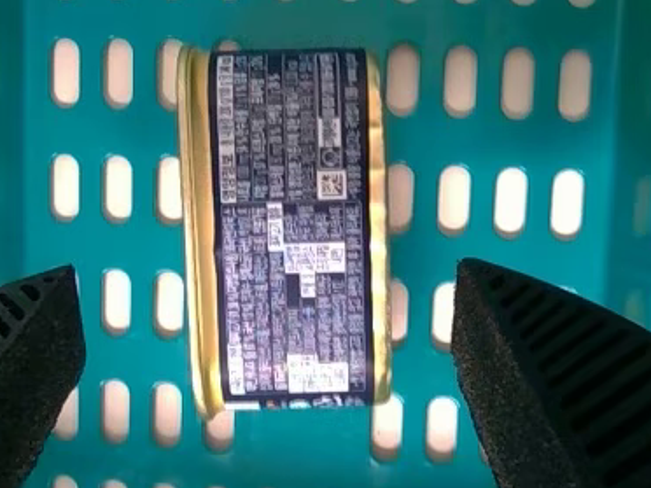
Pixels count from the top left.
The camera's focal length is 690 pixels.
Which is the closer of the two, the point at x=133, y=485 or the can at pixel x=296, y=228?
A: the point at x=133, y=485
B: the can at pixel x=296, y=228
B: the can at pixel x=296, y=228

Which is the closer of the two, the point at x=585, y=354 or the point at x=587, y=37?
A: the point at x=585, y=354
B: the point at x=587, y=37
A: the point at x=585, y=354

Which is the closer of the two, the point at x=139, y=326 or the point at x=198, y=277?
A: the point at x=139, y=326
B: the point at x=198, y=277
B: the point at x=198, y=277

